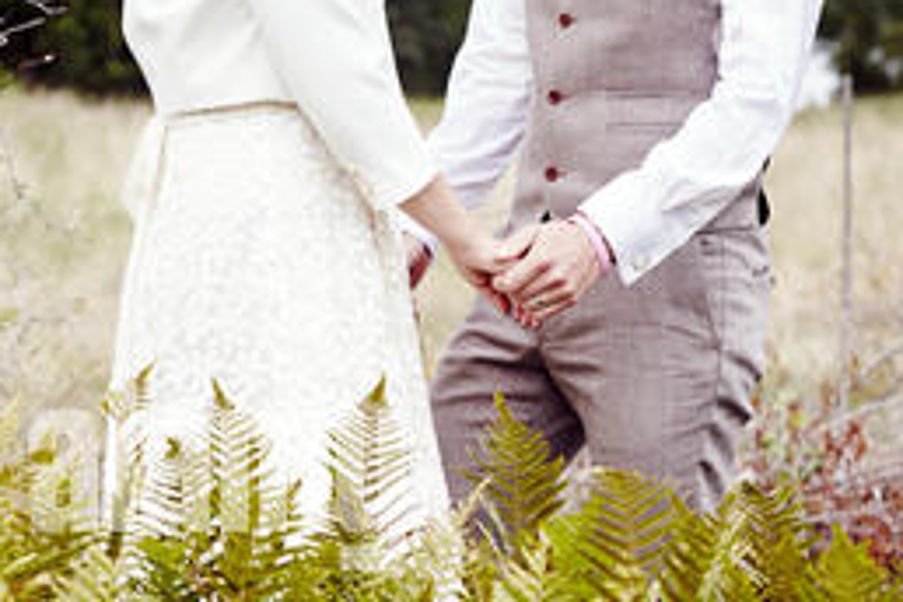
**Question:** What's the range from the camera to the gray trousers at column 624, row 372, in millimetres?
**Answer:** The camera is 2533 millimetres from the gray trousers at column 624, row 372.

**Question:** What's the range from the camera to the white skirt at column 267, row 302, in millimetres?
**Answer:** The camera is 2260 millimetres from the white skirt at column 267, row 302.

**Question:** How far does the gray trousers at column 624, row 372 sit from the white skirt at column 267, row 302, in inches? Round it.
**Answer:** About 21 inches, straight-line.

